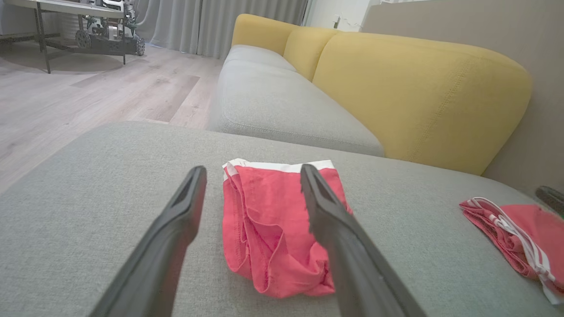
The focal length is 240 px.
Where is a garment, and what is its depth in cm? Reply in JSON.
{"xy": [276, 255], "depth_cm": 21.0}
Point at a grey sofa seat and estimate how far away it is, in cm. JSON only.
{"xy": [31, 262], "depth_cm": 20.5}
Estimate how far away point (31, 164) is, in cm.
83.3
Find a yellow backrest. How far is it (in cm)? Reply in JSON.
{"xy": [437, 94], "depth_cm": 67.0}
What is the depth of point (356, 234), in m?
0.069
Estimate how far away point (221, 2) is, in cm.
333.8
